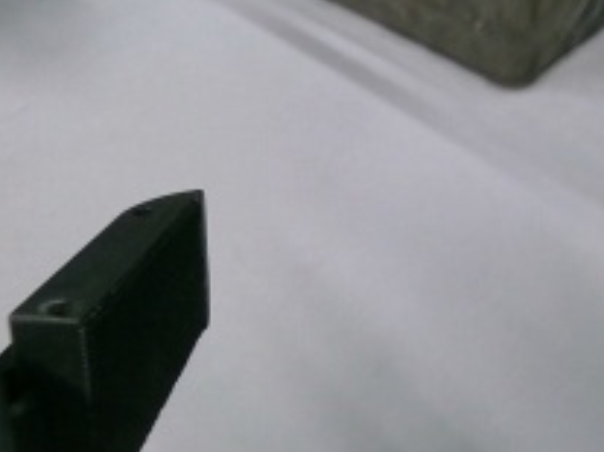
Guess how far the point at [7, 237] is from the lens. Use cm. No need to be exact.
22 cm.
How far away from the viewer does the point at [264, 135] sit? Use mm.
226 mm.
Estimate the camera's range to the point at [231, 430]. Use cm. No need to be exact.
Maybe 16 cm.
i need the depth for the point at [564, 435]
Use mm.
Roughly 141 mm from the viewpoint.
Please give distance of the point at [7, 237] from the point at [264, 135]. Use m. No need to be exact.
About 0.09 m apart.
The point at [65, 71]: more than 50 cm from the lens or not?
no
